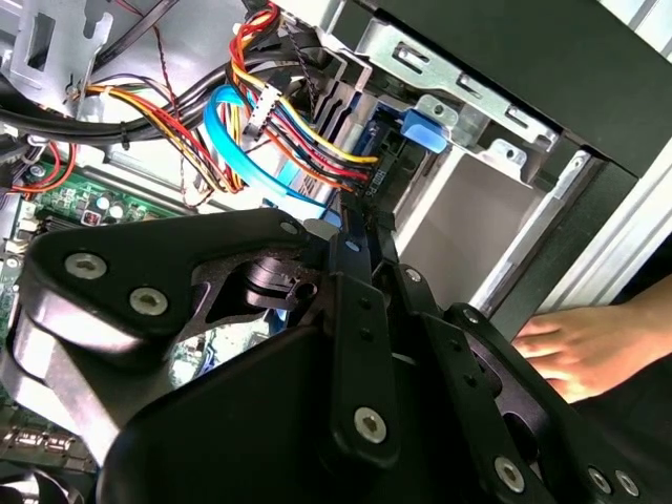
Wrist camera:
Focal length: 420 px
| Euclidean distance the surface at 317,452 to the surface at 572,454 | 5.4 cm |
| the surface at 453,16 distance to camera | 12.6 cm |
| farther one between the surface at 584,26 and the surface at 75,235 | the surface at 584,26 |
